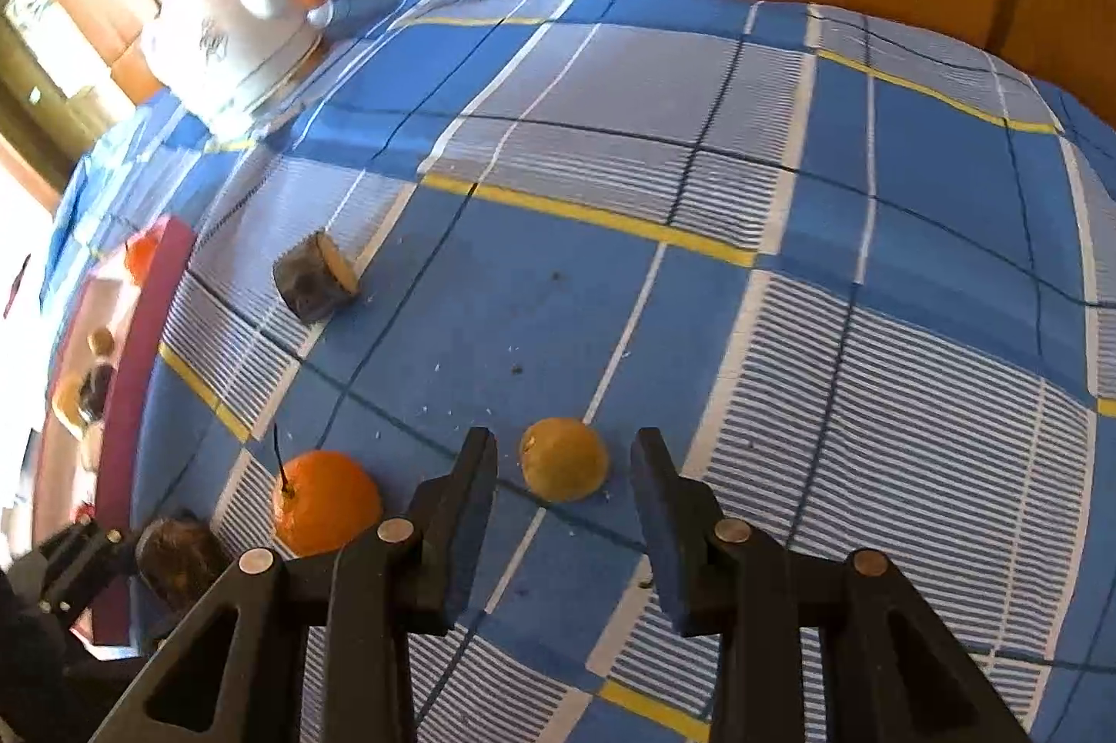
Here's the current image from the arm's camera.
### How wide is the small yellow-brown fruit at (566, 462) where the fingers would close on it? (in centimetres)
2.5 centimetres.

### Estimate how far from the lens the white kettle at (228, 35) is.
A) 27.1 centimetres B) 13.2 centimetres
A) 27.1 centimetres

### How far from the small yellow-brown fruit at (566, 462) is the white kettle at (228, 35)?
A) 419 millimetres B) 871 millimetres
A) 419 millimetres

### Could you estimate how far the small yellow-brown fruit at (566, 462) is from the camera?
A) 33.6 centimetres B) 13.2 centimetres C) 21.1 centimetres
B) 13.2 centimetres

